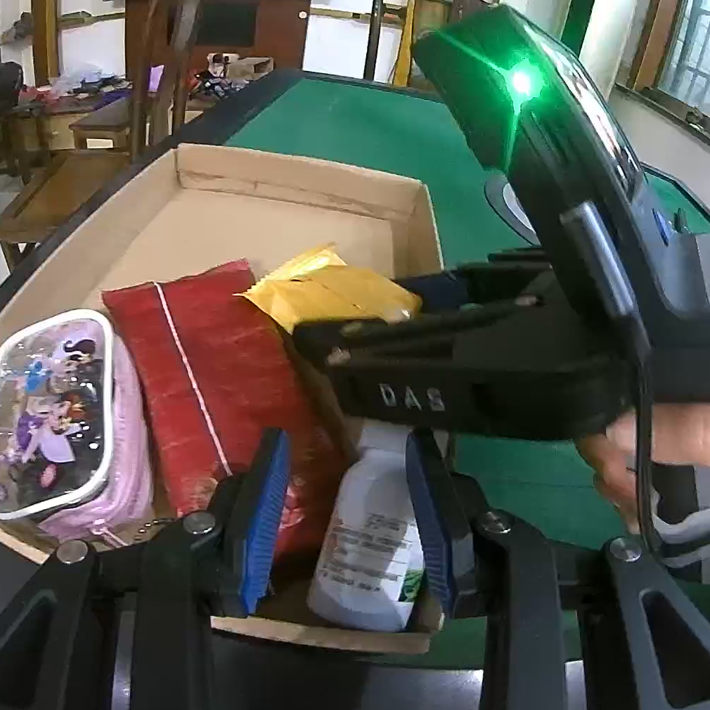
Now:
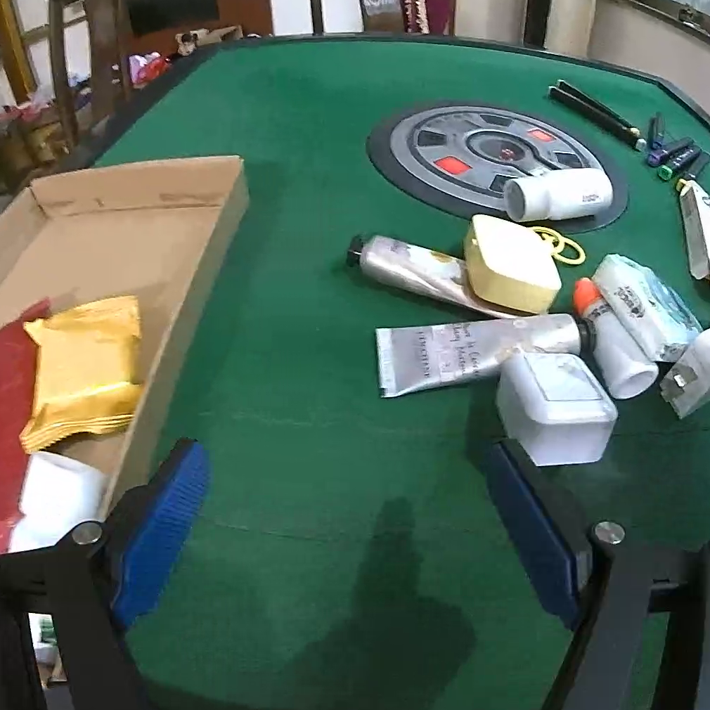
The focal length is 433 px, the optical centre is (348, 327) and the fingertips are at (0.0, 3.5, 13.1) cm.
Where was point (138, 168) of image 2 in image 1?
[311, 163]
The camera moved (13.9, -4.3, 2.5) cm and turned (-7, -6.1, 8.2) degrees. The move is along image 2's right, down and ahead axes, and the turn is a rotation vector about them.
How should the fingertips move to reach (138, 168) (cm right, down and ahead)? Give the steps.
In image 1: (311, 163)
Lens distortion: too large to triangulate
Depth by eye ≈ 27.3 cm
Right of the camera ≈ -15.3 cm
Down from the camera ≈ -11.6 cm
Offset = (right, down, depth) − fingertips = (-15.3, -11.6, 27.3) − (0.0, 3.5, 13.1) = (-15.3, -15.1, 14.2) cm
Is that point where the fingertips would close? no
